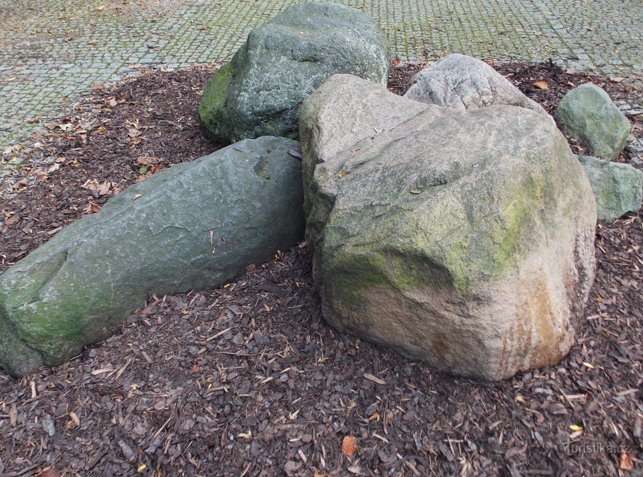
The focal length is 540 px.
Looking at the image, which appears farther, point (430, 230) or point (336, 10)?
point (336, 10)

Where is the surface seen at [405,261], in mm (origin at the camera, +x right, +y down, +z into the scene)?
(372, 103, 2370)

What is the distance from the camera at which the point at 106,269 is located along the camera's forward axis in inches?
116

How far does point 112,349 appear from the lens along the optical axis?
2.95 meters

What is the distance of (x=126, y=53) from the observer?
6.78m

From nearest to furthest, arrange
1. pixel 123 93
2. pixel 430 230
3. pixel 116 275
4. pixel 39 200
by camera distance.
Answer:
pixel 430 230 → pixel 116 275 → pixel 39 200 → pixel 123 93

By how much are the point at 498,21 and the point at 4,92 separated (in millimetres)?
6030

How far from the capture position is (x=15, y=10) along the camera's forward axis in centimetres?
817

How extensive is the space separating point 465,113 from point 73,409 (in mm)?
2652

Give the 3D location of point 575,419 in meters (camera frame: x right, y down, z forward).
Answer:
(1.12, 0.80, 2.35)

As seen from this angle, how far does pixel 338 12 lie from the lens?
4.74m

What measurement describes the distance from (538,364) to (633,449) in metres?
0.50

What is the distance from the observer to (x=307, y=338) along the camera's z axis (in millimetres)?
2886

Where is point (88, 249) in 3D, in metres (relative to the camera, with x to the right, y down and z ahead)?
(-1.26, 0.06, 2.92)

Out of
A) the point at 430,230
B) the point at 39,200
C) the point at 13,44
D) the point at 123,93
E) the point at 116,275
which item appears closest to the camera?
the point at 430,230

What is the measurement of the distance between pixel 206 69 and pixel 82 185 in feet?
7.88

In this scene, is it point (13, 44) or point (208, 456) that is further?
point (13, 44)

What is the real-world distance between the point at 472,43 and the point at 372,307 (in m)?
4.99

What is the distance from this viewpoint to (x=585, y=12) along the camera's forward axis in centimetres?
699

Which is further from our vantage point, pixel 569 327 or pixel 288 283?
pixel 288 283

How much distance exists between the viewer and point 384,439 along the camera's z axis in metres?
2.41

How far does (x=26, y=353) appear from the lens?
112 inches

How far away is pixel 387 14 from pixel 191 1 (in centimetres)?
310
